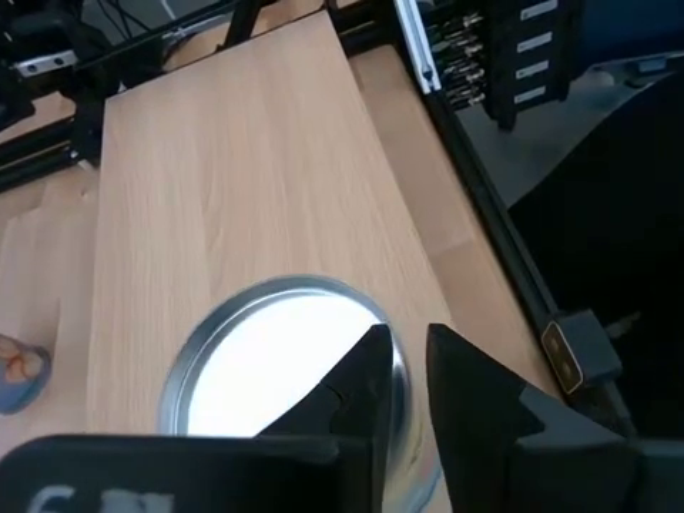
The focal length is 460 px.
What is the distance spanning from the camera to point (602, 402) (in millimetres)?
290

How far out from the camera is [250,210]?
0.285m

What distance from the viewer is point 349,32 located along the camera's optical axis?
57.6 centimetres

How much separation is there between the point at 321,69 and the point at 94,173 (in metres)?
0.390

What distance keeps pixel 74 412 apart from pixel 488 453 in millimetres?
457

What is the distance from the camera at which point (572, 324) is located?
0.297m

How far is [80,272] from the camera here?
50.7 centimetres

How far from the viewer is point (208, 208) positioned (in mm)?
295

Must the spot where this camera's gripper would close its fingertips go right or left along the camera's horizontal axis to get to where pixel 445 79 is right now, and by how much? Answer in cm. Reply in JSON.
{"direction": "right", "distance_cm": 12.6}

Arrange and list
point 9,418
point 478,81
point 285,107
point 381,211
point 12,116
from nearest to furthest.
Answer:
point 381,211 → point 285,107 → point 12,116 → point 9,418 → point 478,81

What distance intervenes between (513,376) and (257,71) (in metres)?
0.330

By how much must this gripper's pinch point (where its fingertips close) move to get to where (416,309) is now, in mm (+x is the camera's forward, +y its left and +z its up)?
(116, -22, -6)

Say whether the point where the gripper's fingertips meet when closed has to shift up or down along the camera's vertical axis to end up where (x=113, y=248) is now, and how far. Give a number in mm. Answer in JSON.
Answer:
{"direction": "up", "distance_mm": 25}

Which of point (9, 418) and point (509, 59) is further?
point (509, 59)

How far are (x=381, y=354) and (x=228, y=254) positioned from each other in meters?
0.201

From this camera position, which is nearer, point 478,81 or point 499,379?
point 499,379

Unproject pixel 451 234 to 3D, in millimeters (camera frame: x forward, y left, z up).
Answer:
(407, -97, 20)

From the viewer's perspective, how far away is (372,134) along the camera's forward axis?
0.947ft

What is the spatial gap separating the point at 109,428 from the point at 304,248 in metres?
0.136

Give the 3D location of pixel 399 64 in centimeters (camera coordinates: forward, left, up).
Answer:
(53.7, -6.8, 22.4)

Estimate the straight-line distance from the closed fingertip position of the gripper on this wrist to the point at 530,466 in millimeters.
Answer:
57

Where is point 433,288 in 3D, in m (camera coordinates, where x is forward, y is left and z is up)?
(0.228, -0.046, -0.016)

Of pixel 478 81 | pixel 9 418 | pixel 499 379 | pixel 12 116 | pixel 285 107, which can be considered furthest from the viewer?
pixel 478 81

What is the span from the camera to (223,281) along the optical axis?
10.40 inches

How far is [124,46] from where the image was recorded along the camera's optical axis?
573 millimetres

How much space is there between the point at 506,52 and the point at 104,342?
56.7 cm

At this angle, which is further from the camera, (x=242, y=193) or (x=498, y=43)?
(x=498, y=43)
